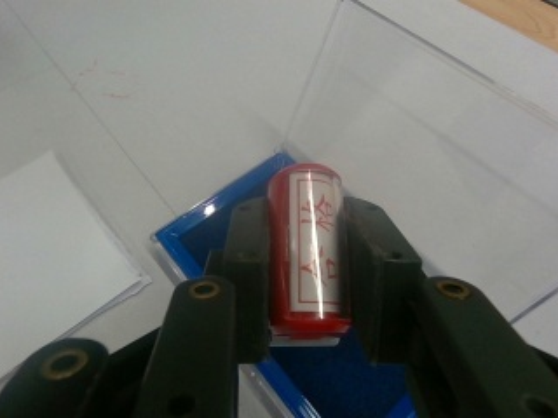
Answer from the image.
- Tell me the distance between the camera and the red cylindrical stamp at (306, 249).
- 8.9 cm
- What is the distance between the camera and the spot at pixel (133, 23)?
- 29.9 cm
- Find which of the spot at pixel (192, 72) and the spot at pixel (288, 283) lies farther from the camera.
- the spot at pixel (192, 72)
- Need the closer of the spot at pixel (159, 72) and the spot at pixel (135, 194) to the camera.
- the spot at pixel (135, 194)
